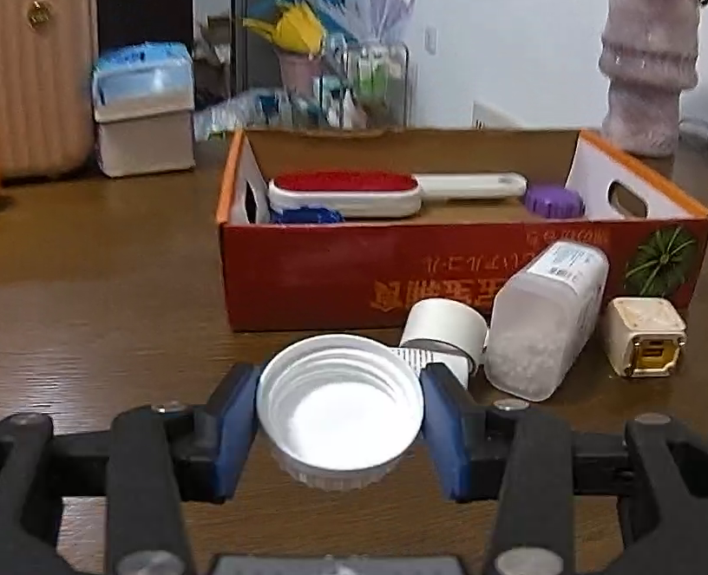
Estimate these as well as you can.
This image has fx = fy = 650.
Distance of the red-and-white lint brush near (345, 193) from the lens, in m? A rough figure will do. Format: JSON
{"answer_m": 0.53}
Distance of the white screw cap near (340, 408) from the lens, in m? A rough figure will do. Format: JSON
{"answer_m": 0.14}
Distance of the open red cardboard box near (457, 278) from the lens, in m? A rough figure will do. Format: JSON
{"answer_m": 0.39}
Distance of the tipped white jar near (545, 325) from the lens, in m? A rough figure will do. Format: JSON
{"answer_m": 0.32}
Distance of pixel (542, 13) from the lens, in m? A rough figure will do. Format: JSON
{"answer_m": 1.36}
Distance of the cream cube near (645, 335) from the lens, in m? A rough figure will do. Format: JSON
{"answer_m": 0.34}
